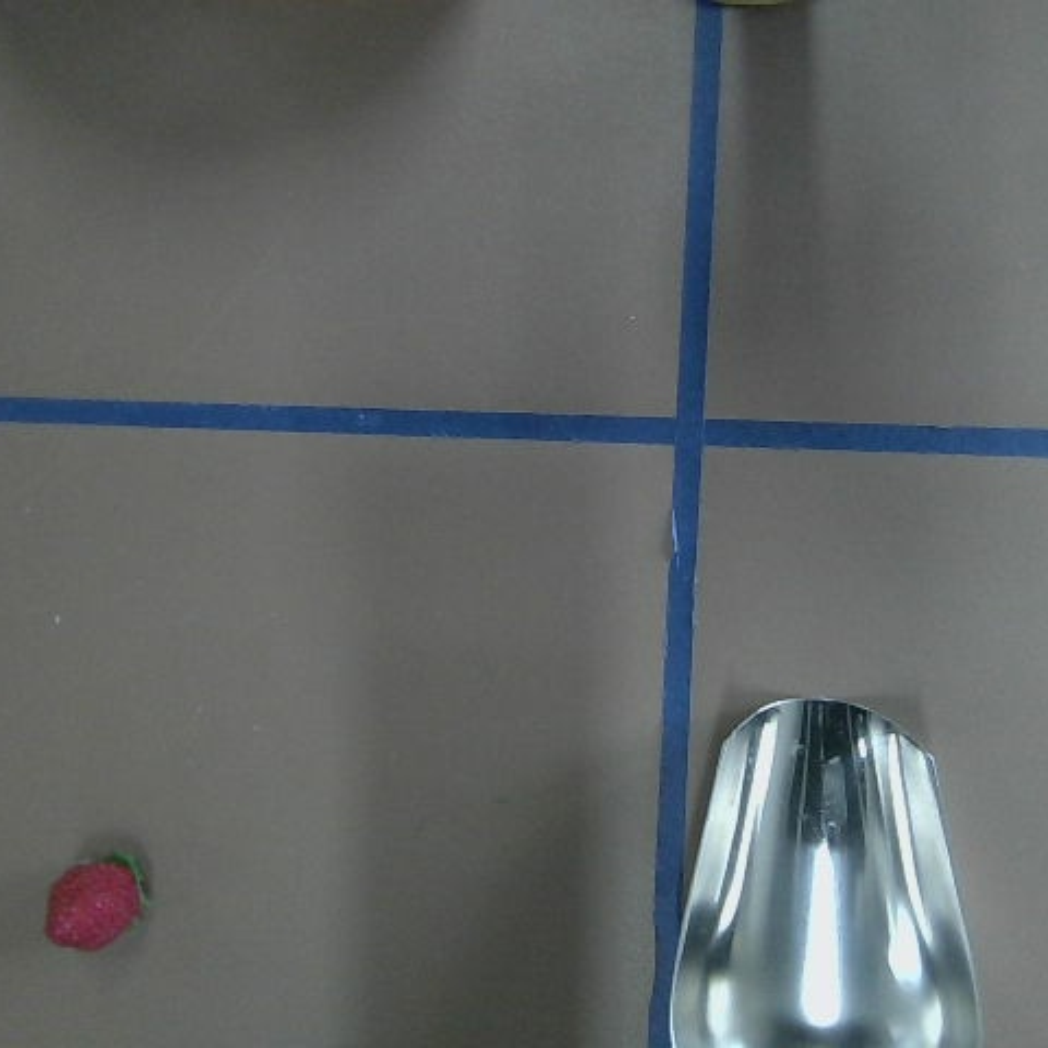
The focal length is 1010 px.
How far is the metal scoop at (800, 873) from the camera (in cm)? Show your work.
Physical size ≈ 8.6 cm
Opposite edges: (695, 873), (950, 873)
Size in the image = 950 - 695 = 255 px
Depth = focal length * physical size / size in the image = 1010 * 8.6 / 255 = 34.1 cm
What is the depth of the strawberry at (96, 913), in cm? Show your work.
Physical size ≈ 2.9 cm
Opposite edges: (96, 863), (96, 948)
Size in the image = 948 - 863 = 85 px
Depth = focal length * physical size / size in the image = 1010 * 2.9 / 85 = 34.5 cm
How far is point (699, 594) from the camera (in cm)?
36.5
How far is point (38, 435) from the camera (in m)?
0.39
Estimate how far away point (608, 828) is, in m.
0.37
